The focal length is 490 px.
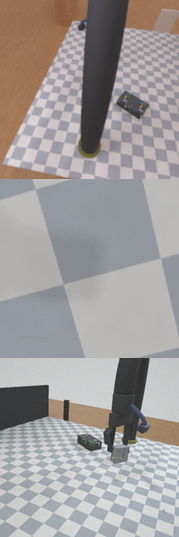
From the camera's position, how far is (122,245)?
0.22 meters

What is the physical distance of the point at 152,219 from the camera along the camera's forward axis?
218mm

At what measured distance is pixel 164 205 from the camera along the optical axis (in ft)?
0.71

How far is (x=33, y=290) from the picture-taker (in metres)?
0.22
